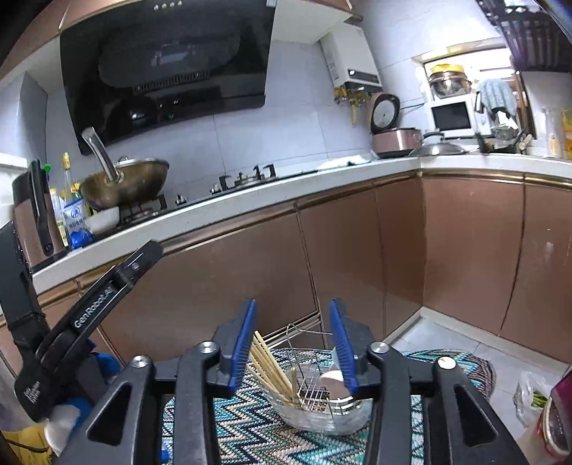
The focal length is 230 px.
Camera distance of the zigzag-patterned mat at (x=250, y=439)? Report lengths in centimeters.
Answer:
25.4 cm
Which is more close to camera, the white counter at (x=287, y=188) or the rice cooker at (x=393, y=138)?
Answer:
the white counter
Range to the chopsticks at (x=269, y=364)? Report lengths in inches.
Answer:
10.8 in
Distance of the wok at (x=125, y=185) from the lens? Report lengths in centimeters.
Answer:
51.1 cm
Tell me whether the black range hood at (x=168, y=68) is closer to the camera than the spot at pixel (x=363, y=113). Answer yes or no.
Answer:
yes
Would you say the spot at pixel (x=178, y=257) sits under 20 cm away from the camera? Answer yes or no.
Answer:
no
